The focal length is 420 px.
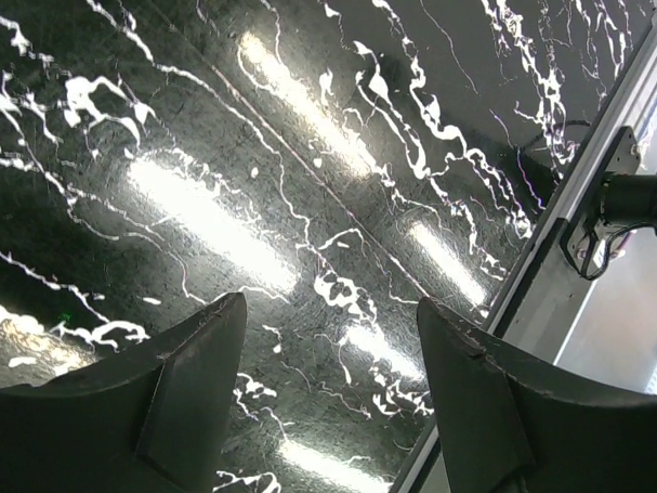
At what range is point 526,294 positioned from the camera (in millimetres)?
473

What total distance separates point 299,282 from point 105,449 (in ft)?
0.808

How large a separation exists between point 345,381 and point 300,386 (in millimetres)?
43

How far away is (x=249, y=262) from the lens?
28.4 centimetres

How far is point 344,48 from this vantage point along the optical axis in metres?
0.302

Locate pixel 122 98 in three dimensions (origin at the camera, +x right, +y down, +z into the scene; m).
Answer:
(-0.111, -0.080, 0.230)

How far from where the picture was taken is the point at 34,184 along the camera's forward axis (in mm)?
214

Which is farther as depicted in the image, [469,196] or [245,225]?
[469,196]

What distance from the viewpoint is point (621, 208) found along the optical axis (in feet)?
1.619

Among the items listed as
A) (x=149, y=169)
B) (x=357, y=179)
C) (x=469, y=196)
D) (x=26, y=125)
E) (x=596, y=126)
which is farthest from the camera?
(x=596, y=126)

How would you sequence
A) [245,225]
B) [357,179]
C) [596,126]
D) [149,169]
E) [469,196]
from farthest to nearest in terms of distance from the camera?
[596,126]
[469,196]
[357,179]
[245,225]
[149,169]

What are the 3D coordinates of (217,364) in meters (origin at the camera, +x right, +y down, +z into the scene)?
(-0.031, 0.033, 0.116)

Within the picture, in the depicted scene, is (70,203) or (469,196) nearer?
(70,203)

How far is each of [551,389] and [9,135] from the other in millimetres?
248

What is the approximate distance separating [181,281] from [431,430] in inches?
11.66

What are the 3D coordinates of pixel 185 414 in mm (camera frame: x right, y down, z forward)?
(-32, 37, 93)

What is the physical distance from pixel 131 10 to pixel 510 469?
265 mm

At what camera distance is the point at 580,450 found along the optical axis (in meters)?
0.051

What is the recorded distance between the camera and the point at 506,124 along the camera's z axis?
0.413 metres

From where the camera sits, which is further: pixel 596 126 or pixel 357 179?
pixel 596 126

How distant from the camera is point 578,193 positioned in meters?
0.505

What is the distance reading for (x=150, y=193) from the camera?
0.245 metres

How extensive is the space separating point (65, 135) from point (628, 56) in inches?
24.92
